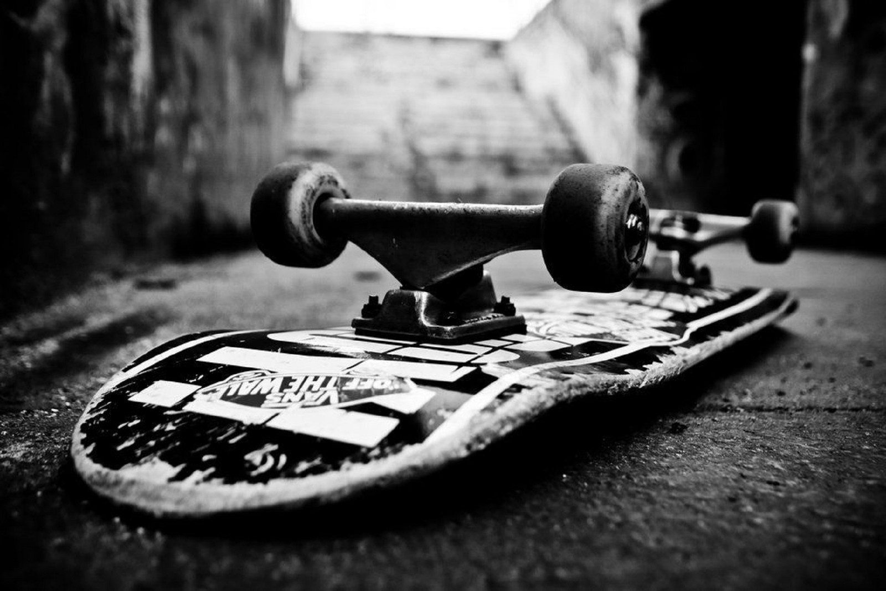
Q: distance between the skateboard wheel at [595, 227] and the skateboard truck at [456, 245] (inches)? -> Looks like 3.2 inches.
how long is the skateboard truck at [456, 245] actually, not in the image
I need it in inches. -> I'd guess 7.2 inches.
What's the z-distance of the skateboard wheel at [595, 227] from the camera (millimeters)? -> Depth: 423 millimeters.
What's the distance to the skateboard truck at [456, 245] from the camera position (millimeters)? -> The skateboard truck at [456, 245] sits about 481 millimeters away.
